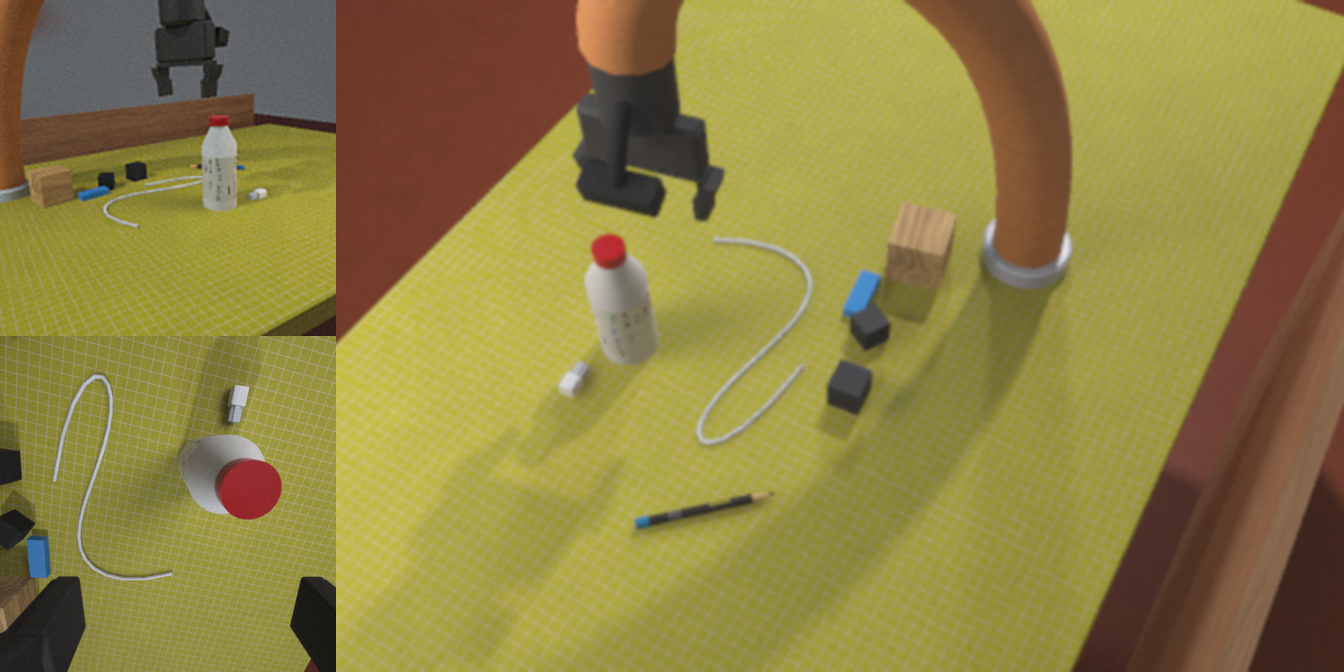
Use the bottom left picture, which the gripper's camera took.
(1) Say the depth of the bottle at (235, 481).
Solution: 10.4 centimetres
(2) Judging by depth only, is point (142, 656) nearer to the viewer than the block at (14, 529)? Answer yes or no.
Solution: No
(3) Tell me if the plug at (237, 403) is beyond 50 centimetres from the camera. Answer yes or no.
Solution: No
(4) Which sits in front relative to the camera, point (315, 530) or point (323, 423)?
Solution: Point (323, 423)
